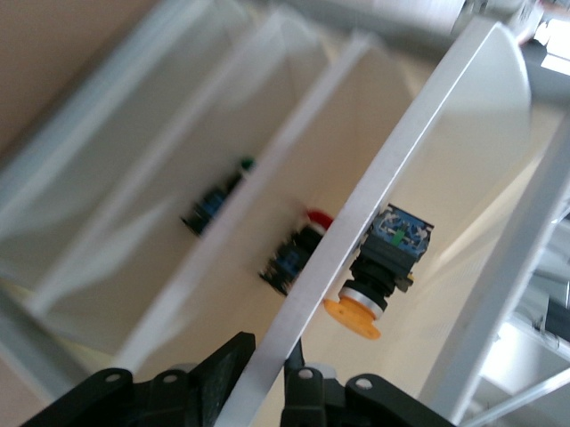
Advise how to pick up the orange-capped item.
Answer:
Grip its black body gently
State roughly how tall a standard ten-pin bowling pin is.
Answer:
About 38 cm (15 inches)
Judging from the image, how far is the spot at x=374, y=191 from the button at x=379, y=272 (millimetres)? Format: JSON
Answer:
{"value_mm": 69}
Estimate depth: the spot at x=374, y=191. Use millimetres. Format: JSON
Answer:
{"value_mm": 154}
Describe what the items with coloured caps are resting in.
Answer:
A white bin with dividers
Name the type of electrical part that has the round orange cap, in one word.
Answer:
Button
